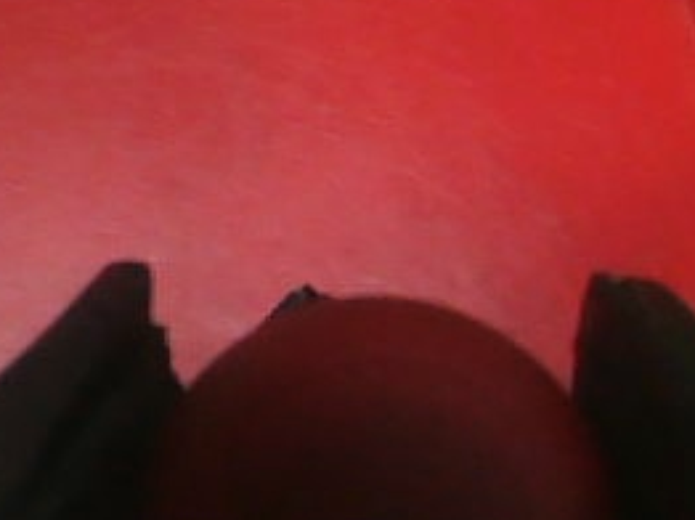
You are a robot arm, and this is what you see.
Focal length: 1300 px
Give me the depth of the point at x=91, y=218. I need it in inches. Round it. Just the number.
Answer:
9
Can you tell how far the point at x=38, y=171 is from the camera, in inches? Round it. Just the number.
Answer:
9
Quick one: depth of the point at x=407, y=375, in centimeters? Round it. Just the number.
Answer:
10
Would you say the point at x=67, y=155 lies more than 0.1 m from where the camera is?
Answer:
yes
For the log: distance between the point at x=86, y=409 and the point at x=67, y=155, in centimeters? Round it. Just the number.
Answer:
15
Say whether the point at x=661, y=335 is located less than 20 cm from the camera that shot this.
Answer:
yes
